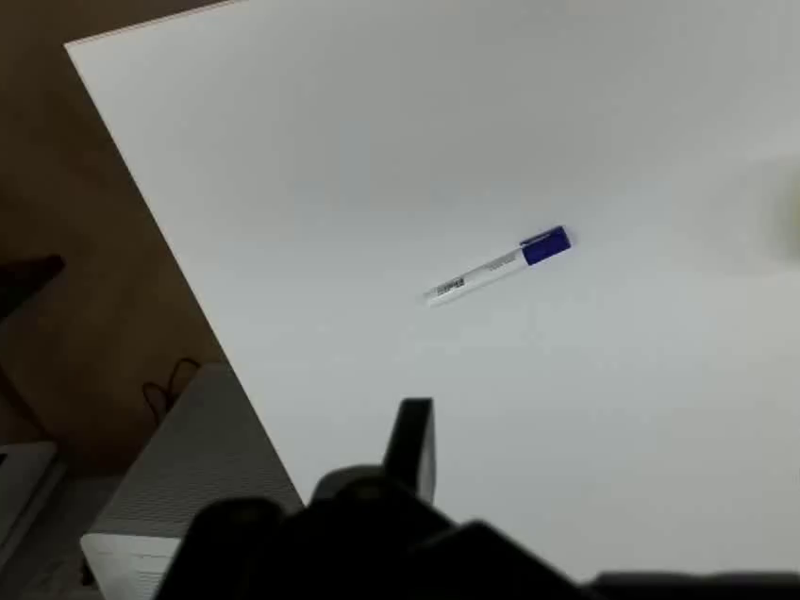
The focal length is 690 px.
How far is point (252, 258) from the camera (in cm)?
58.9
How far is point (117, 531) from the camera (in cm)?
122.8
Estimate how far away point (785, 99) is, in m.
0.507
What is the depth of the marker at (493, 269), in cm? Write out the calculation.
Actual span ≈ 13.3 cm
Opposite edges: (425, 301), (566, 235)
Apparent span = sqrt((566 - 425)^2 + (301 - 235)^2) = 156 px
Depth = focal length * actual span / apparent span = 690 * 13.3 / 156 = 58.8 cm
